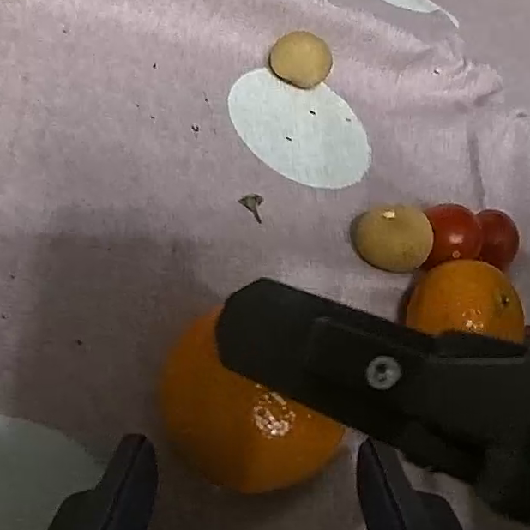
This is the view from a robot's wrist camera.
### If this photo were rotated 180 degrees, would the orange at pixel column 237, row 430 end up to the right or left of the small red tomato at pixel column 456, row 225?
right

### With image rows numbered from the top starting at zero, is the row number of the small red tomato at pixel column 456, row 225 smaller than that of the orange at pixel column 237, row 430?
yes

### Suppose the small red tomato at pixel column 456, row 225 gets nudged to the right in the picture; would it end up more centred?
no

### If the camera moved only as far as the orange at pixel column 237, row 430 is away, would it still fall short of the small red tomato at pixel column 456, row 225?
yes

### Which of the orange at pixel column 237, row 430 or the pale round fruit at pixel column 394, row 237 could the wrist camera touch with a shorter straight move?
the orange

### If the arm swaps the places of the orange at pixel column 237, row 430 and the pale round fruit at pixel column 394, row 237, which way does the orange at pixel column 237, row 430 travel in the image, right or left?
right

